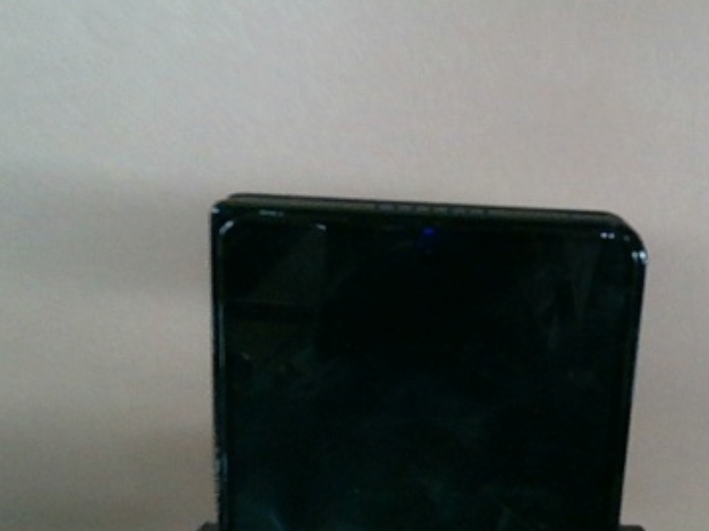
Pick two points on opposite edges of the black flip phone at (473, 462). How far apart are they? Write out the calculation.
Real span ~ 6.8 cm
Endpoints: (218, 462), (623, 462)
Span in pixels = 623 - 218 = 405 px
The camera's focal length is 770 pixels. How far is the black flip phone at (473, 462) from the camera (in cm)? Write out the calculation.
Distance from the camera = focal length * real span / span in pixels = 770 * 6.8 / 405 = 12.9 cm
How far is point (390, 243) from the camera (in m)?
0.12
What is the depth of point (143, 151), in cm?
23.1
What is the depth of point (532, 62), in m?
0.24
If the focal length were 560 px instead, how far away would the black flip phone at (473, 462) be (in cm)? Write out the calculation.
Distance from the camera = focal length * real span / span in pixels = 560 * 6.8 / 405 = 9.4 cm
